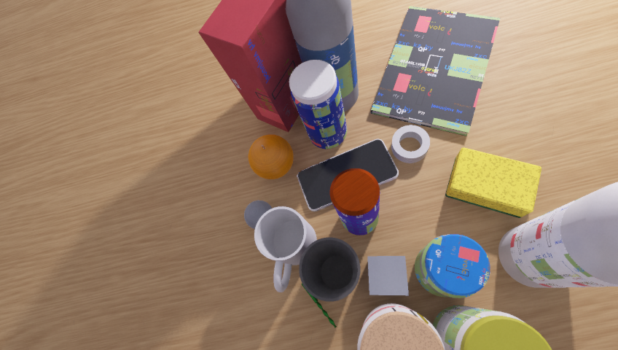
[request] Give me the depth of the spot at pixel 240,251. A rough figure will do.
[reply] 48 centimeters
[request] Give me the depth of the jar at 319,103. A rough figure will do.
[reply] 38 centimeters
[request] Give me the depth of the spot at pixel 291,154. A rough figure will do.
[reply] 47 centimeters
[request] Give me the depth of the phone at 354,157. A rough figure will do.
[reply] 48 centimeters
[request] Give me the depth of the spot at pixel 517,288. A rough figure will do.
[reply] 39 centimeters
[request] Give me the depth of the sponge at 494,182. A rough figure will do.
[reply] 41 centimeters
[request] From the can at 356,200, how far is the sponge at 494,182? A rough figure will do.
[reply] 20 centimeters
